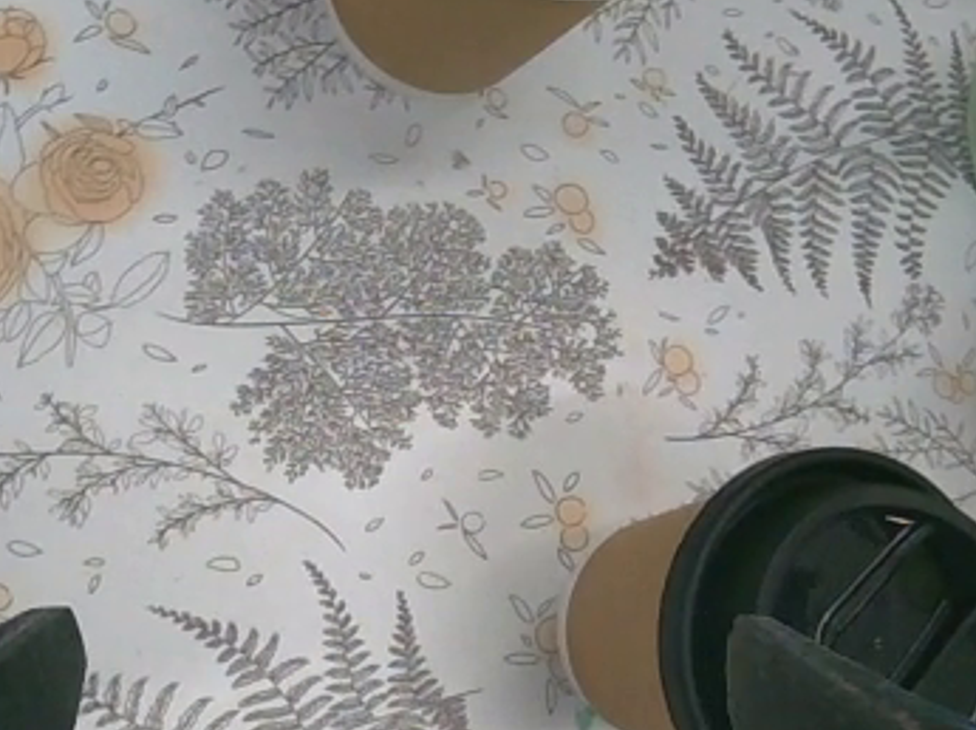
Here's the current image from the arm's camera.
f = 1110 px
To bring the black lid seen at (833, 541) to the paper cup seen at (437, 15), is the motion to the right or to the left in the image?
A) left
B) right
Answer: A
Judging by the image, which way, down or up, should the paper cup seen at (437, 15) go to reach the black lid seen at (833, 541)?
A) up
B) down
Answer: B
